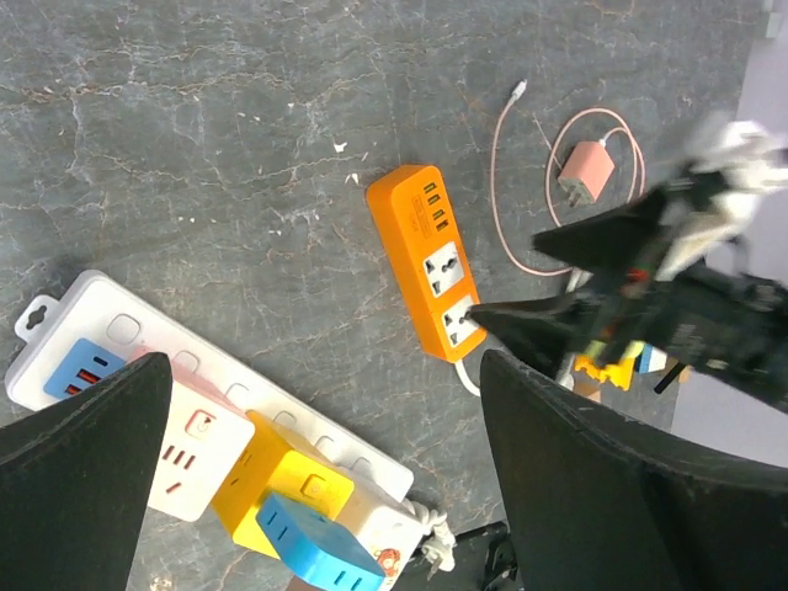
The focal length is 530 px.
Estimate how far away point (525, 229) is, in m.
0.499
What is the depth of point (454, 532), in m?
0.529
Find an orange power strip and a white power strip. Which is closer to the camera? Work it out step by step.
Orange power strip: at (408, 197), depth: about 37.9 cm
White power strip: at (102, 314), depth: about 28.3 cm
Compare the depths: 28.3 < 37.9
Closer: white power strip
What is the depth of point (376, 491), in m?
0.365
